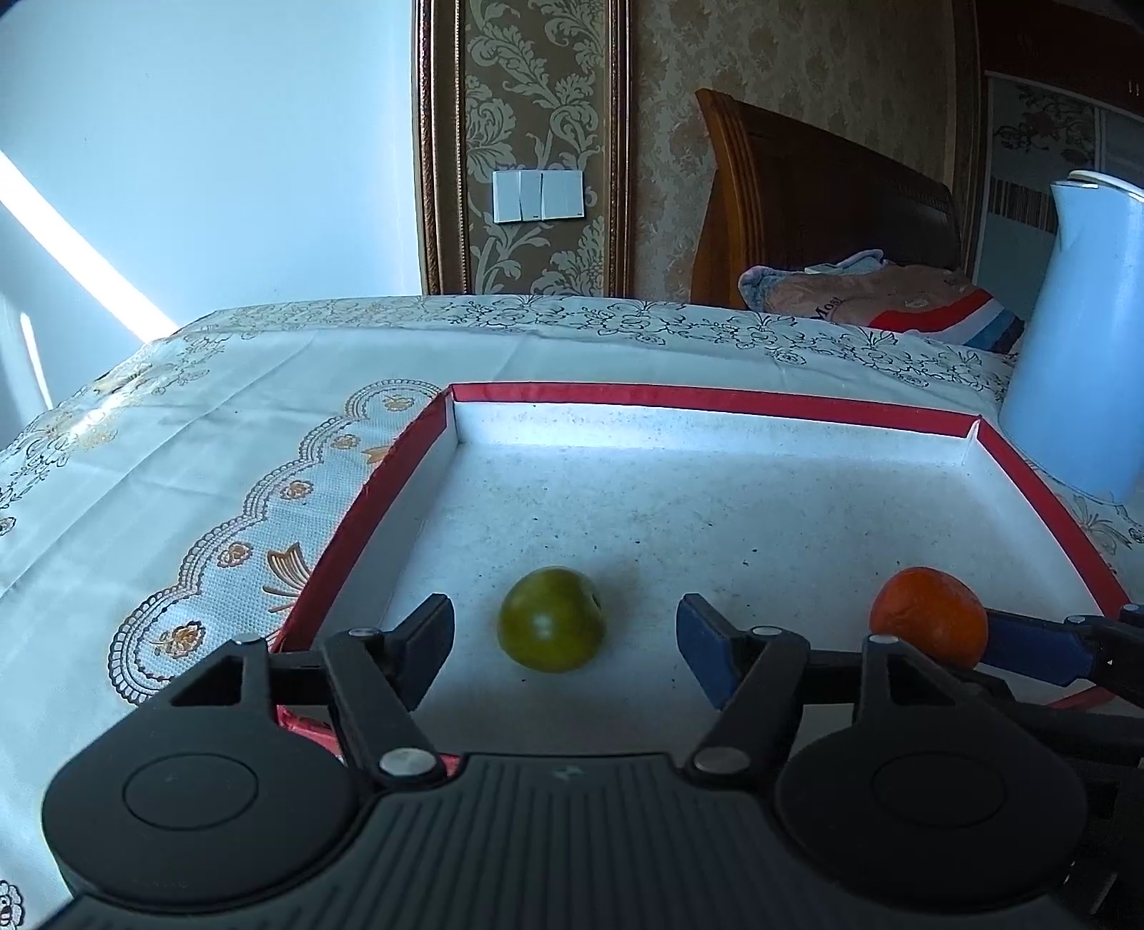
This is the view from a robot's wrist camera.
Prompt: From this view, does the green fruit at x=551, y=619 appear wider than 20 mm? (Y/N)
Response: Y

Prompt: Which way must the green fruit at x=551, y=619 move to reach the orange at x=928, y=614, left or right?
Response: right

